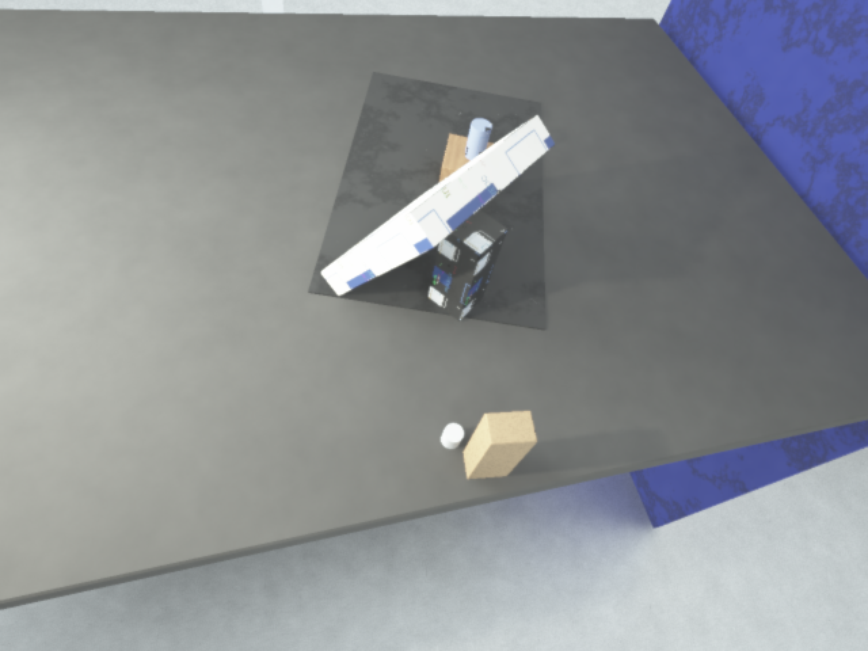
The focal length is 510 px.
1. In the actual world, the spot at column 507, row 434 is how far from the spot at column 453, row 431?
3 inches
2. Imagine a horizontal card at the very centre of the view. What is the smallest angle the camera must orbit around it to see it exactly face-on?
33 deg
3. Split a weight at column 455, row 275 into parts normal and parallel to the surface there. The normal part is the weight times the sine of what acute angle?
0 deg
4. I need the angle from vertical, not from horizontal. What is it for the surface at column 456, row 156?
90 deg
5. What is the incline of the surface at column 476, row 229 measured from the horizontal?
0 deg
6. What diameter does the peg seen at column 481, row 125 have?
1 inch
